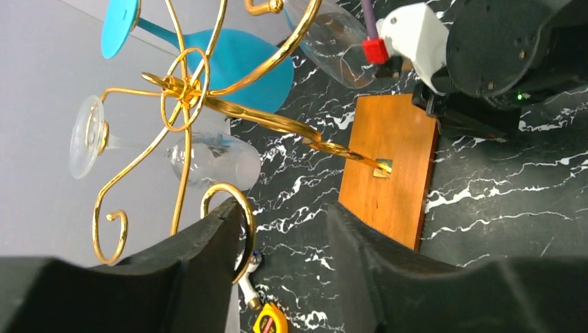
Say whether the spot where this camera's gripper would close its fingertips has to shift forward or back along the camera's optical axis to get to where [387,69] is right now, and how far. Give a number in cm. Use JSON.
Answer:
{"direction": "forward", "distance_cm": 10.4}

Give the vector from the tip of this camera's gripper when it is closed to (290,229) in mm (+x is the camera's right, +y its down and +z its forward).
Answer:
(7, 88, 377)

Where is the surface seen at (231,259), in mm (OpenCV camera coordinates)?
(-23, 36, 120)

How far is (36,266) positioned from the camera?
3.3cm

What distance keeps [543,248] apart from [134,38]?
716 mm

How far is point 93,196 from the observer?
0.46 m

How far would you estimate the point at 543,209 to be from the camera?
0.31 meters

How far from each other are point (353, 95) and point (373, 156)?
0.12 meters

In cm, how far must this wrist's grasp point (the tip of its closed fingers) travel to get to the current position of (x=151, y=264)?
8.5

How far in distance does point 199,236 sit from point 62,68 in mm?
535

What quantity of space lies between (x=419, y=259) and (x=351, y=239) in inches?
0.86

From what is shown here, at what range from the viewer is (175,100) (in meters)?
0.62

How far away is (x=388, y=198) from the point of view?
1.324ft

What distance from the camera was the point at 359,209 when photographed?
42.9cm

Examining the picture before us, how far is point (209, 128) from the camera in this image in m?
0.67

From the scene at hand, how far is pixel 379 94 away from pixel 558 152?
0.23 meters

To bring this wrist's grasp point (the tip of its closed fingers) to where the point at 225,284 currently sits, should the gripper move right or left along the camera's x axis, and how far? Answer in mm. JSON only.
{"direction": "left", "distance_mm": 21}

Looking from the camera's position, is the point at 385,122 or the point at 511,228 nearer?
the point at 511,228

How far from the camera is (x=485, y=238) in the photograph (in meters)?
0.34

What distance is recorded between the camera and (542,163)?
318 mm

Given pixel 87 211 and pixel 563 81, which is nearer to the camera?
pixel 563 81

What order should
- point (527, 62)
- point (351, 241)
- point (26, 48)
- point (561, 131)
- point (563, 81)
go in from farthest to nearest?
point (26, 48) → point (561, 131) → point (563, 81) → point (527, 62) → point (351, 241)

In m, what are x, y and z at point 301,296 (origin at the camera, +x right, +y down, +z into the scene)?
(0.021, 0.207, 0.488)

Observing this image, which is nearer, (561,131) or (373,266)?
(373,266)

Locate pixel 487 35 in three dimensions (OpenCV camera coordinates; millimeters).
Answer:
(109, -74, 163)

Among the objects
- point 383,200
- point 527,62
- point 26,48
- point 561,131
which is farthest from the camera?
point 26,48

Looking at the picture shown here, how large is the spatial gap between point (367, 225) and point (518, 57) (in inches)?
4.91
